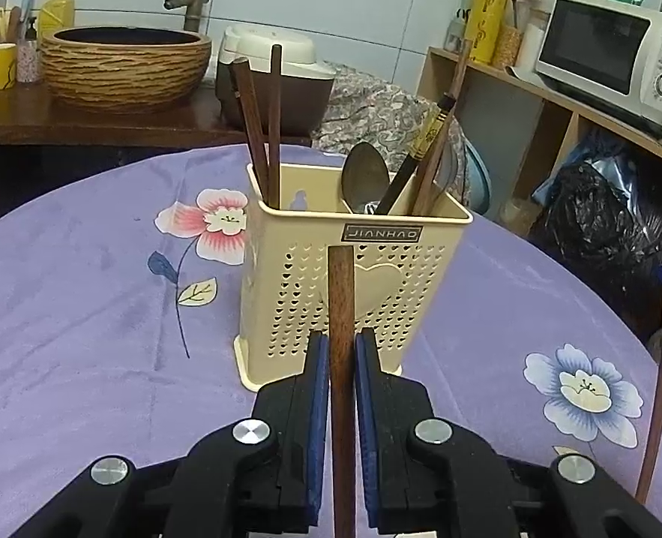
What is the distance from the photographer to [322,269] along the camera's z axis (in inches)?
10.92

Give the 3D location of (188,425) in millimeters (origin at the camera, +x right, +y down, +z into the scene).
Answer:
(-96, 107, 290)

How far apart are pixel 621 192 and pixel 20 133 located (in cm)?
112.5

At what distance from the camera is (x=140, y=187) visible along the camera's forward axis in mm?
538

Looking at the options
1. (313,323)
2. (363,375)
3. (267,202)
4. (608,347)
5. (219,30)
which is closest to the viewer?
(363,375)

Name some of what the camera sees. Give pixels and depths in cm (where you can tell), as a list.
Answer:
- woven basin (126,68): 70.9 cm
- metal spoon (366,177): 31.6 cm
- rice cooker (267,53)
- microwave (612,57): 80.3 cm
- cream perforated utensil holder (286,288): 27.9 cm
- round table (42,323): 32.2 cm

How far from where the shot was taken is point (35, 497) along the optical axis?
0.209 m

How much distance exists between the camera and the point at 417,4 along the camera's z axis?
121.2 cm

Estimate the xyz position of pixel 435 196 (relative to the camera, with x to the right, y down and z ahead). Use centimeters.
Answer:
(7.6, -5.2, 32.6)

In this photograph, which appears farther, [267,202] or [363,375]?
[267,202]

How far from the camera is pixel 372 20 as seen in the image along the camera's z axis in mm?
1208

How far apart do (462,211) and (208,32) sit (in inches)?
42.19

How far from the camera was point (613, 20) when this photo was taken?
0.776m

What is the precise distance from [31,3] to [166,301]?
1037 millimetres

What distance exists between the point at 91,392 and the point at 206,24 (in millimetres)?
1086

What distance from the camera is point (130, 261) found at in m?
0.417

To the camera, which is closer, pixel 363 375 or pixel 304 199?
pixel 363 375

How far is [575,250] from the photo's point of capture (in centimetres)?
79.1
